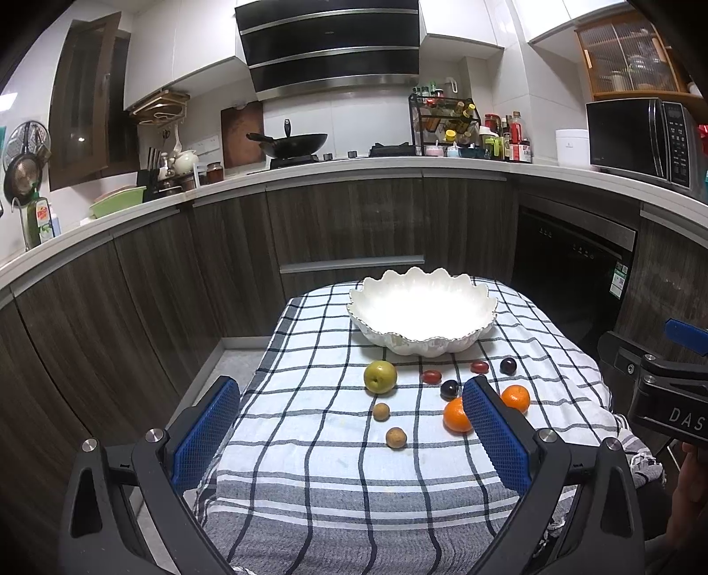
> Can you confirm whether the green apple is narrower than 0.08 meters?
[A] Yes [B] No
A
> Tell me whether the green apple has to head closer to the camera or farther from the camera to reach the white scalloped bowl at pixel x=422, y=314.
[A] closer [B] farther
B
> Moving the green apple toward the checked cloth at pixel x=319, y=464: up or down, as seen in the picture?
[A] up [B] down
B
> If the white scalloped bowl at pixel x=422, y=314 is your reference, is the checked cloth at pixel x=319, y=464 up or down in this image?
[A] up [B] down
B
> The checked cloth at pixel x=319, y=464 is where the white scalloped bowl at pixel x=422, y=314 needs to go. Does it have to move closer to the camera or farther from the camera?
[A] farther [B] closer
B
